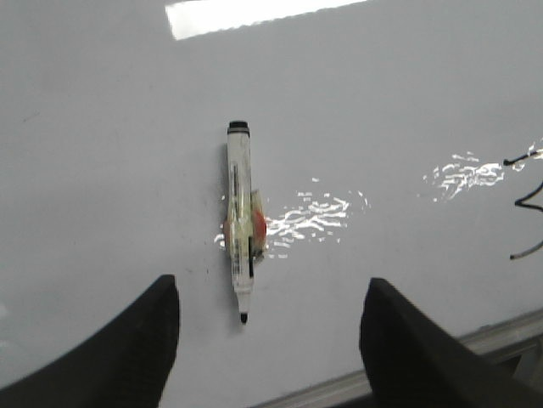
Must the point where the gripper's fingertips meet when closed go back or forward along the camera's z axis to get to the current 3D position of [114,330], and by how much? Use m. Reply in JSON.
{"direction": "back", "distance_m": 0.032}

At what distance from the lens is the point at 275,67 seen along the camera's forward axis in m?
0.30

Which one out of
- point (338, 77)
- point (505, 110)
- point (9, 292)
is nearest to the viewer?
point (9, 292)

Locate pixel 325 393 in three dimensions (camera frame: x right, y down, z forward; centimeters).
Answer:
(3.8, 14.7, 29.9)

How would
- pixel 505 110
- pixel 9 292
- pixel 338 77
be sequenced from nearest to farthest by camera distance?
1. pixel 9 292
2. pixel 338 77
3. pixel 505 110

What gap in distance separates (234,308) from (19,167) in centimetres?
16.8

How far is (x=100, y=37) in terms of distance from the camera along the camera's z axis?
28.0cm

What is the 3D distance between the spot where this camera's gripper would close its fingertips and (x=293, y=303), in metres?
0.19

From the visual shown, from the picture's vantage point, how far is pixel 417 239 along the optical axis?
1.047 ft

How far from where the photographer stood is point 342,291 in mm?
307

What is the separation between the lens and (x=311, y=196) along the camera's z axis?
30.4 cm

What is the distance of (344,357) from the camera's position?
30.6 cm

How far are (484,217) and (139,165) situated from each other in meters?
0.26

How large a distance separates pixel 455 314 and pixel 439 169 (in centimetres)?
11.1

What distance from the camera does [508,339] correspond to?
1.059ft

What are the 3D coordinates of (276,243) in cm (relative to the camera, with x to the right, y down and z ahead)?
(0.3, 4.0, 29.9)

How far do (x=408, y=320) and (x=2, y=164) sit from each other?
27.2 cm

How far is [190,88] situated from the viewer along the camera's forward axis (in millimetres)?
290

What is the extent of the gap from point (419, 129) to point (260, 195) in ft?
0.43

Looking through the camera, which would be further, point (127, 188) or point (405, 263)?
point (405, 263)

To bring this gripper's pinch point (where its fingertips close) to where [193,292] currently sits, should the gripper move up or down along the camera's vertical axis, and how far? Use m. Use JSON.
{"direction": "down", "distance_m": 0.039}

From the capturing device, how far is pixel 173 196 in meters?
0.29

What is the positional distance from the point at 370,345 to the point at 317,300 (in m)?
0.20

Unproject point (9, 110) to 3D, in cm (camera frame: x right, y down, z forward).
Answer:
(-16.7, -4.8, 27.0)

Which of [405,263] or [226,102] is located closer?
[226,102]

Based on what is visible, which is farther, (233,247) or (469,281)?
(469,281)

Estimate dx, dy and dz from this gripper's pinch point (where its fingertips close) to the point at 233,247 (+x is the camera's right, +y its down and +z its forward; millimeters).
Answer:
(-24, 6, 154)
